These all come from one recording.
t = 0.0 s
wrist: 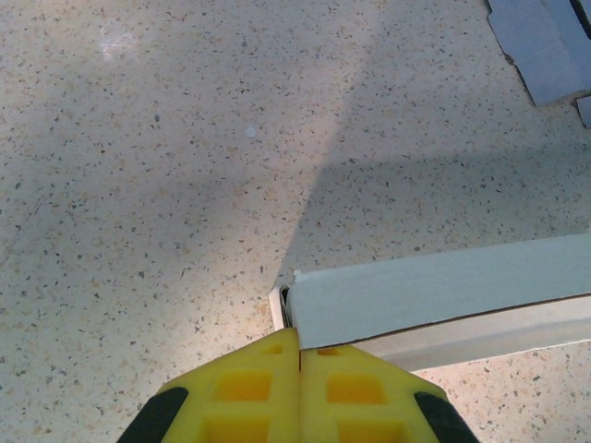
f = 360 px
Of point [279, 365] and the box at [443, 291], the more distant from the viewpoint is the box at [443, 291].
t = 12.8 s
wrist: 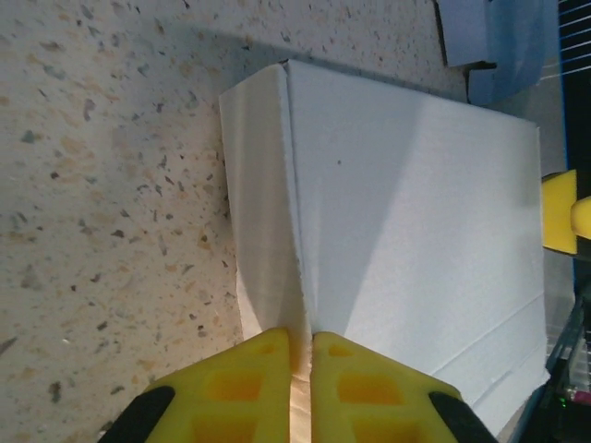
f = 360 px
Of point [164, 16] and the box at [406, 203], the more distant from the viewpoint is the box at [406, 203].
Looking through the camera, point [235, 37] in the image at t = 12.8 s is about 0.111 m away.
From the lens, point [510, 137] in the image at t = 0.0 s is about 0.269 m away.
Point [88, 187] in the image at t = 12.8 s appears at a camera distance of 0.081 m.
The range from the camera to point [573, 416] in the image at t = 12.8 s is 0.355 m.
